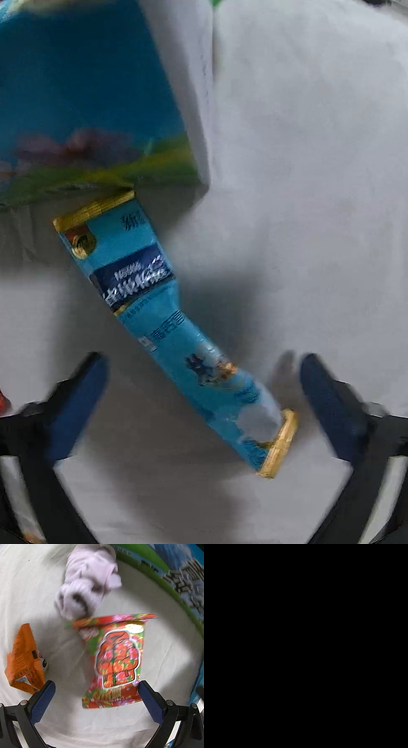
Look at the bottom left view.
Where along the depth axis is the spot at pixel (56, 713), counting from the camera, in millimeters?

approx. 126 millimeters

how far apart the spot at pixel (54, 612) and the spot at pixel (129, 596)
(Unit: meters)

approx. 0.089 meters

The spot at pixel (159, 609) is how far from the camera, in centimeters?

approx. 11.3 centimeters

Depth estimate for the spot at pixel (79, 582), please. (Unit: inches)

approx. 3.0 inches

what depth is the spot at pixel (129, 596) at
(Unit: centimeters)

approx. 10.8 centimeters

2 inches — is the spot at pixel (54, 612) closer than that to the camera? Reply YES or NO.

NO

